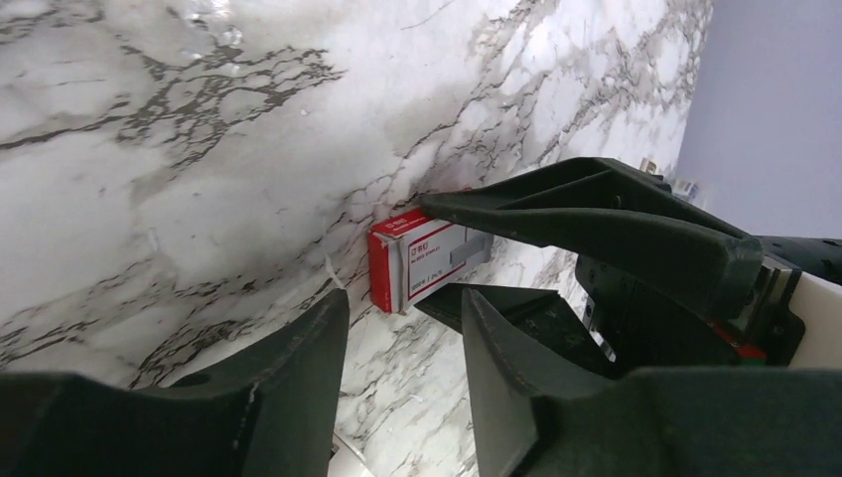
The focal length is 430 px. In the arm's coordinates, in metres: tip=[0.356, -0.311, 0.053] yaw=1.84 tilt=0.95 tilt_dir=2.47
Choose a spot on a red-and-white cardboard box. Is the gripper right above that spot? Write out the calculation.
Red-and-white cardboard box: pixel (425, 248)
Spot straight below the gripper: (337, 269)
Gap right in the image: about 0.035 m
Gap up in the image: about 0.003 m
Image right, in the arm's axes = (cos(yaw), sin(yaw)) = (cos(1.84), sin(1.84)) = (-0.266, 0.964)
Image up, in the arm's axes = (-sin(yaw), cos(yaw)) = (-0.964, -0.266)
Move = gap right * image right + gap up * image up = 0.035 * (-0.266, 0.964) + 0.003 * (-0.964, -0.266) = (-0.012, 0.033) m
New position = tip + move = (0.356, -0.311) + (-0.012, 0.033) = (0.344, -0.278) m
Distance to move = sqrt((-0.012)^2 + 0.033^2) = 0.035 m
Lined up (within 0.02 m)? 0.035 >= 0.02, so no
